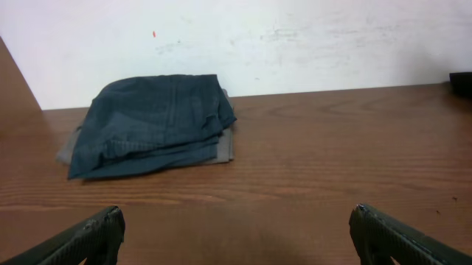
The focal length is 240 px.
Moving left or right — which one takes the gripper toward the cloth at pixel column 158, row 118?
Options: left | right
left
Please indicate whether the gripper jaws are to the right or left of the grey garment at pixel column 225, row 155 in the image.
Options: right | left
right
